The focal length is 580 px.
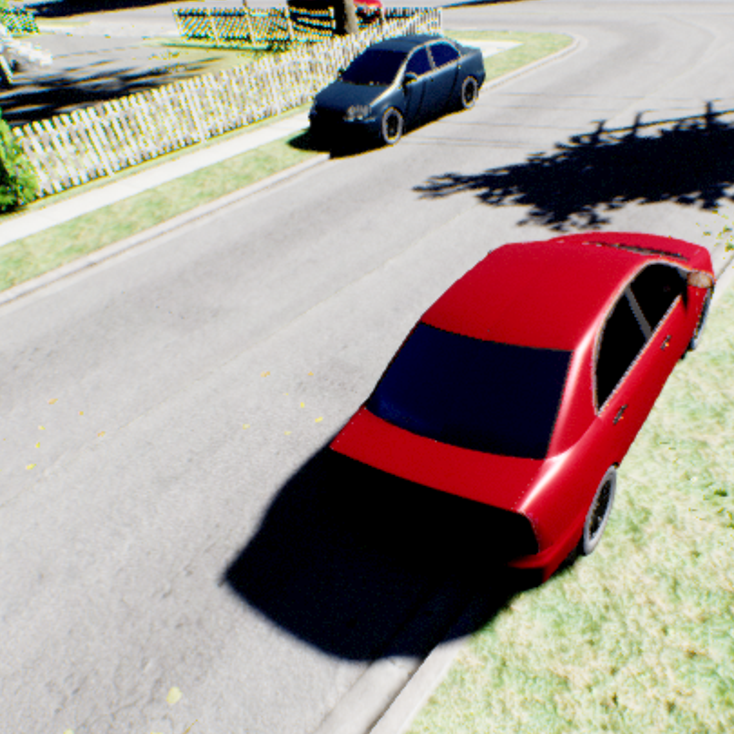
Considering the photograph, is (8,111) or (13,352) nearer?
(13,352)

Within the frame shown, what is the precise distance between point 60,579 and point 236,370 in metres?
2.96

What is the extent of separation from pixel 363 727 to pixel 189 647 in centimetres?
150

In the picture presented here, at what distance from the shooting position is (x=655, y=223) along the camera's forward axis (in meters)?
8.81

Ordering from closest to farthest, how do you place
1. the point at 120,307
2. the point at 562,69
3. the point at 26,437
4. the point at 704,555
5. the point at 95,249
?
the point at 704,555 < the point at 26,437 < the point at 120,307 < the point at 95,249 < the point at 562,69

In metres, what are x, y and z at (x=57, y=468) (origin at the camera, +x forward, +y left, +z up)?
(6.32, 3.09, -1.08)

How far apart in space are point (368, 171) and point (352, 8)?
11048 mm

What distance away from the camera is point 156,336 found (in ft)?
27.1

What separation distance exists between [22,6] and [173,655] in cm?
7181

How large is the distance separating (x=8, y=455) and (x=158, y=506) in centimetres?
212

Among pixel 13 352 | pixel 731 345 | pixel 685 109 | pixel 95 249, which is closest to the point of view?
pixel 731 345

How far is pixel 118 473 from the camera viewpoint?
6080 millimetres

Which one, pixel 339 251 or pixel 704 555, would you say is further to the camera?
pixel 339 251

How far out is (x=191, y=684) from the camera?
4072mm

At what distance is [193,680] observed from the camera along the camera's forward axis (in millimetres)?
4093

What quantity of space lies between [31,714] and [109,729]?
62 cm

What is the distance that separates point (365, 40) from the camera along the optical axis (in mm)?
18772

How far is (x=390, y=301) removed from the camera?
26.5ft

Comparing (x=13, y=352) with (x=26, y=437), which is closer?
(x=26, y=437)

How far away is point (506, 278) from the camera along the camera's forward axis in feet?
15.3

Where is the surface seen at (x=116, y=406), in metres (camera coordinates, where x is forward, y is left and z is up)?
(7.06, 2.78, -0.51)

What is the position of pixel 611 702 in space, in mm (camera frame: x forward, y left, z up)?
(3247, -1539, -2117)

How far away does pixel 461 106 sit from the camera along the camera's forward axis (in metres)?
15.3
